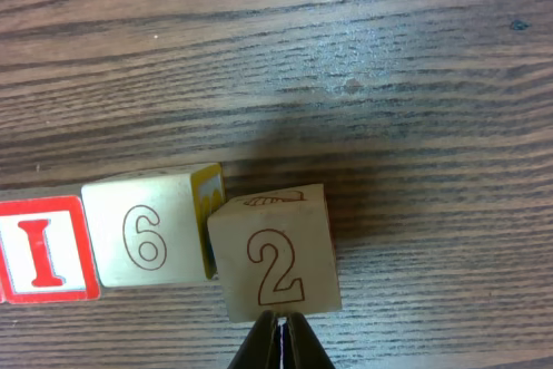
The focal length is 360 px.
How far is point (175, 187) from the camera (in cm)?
9.1
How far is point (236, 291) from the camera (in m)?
0.09
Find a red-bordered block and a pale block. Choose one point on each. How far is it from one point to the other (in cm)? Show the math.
Red-bordered block: at (36, 226), depth ≈ 9.7 cm
Pale block: at (268, 227), depth ≈ 8.9 cm
Difference in the image plane ≈ 6.3 cm
Depth difference = 9.7 - 8.9 = 0.8 cm
Distance = √(difference in the image plane² + depth difference²) = √(6.3² + 0.8²) = 6.4 cm
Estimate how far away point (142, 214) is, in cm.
9.3
